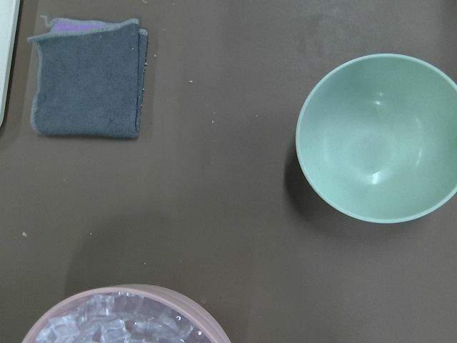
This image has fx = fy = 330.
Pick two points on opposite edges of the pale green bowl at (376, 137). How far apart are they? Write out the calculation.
Actual size ≈ 13.5 cm
Opposite edges: (376, 54), (376, 221)
Size in the image = 221 − 54 = 167 px
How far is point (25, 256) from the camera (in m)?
0.377
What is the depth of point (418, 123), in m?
0.295
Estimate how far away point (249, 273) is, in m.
0.331
